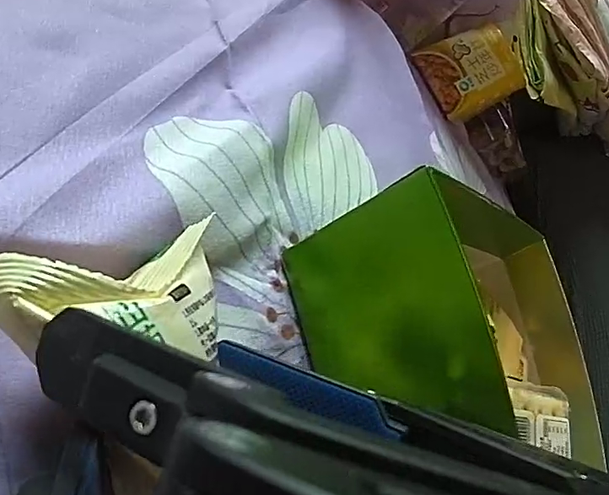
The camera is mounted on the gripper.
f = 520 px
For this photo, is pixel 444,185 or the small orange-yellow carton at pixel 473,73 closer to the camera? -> pixel 444,185
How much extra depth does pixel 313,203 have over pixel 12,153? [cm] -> 11.5
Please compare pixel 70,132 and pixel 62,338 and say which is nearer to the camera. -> pixel 62,338
